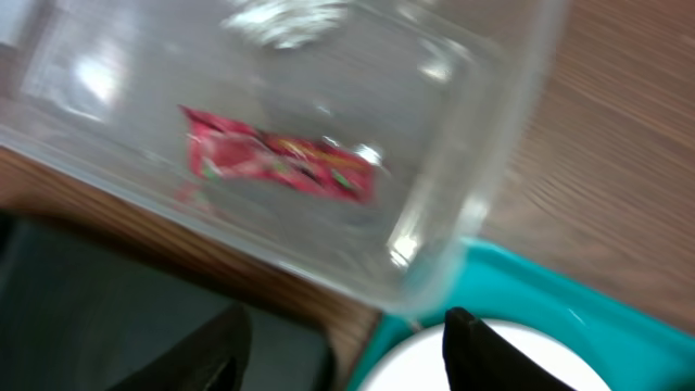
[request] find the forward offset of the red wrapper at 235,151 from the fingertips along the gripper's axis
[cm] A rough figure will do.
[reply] Approx. 17 cm.
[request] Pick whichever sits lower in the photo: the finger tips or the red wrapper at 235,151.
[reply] The finger tips.
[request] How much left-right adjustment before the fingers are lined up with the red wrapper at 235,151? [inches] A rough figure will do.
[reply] Left: 3 in.
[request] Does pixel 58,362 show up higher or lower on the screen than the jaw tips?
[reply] Lower.
